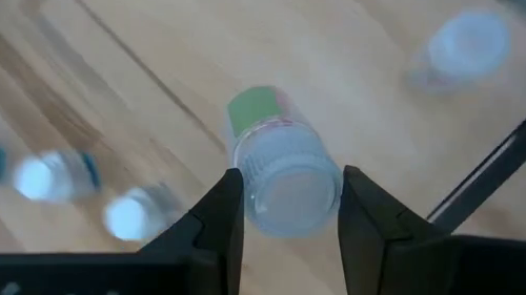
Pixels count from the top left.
Guess the length of the white bottle located at (56, 176). I need it in cm. Digits only. 8.6
Looking at the picture, what's the actual width of the white bottle located at (56, 176), in cm? Digits only. 5.2
What's the distance from my viewpoint to the round white cap located at (35, 178), in cm? Digits only. 33.3
Compute the norm of the vector from the round white cap located at (35, 178) to the white bottle located at (56, 176). I need it in cm. Digits only. 1.9
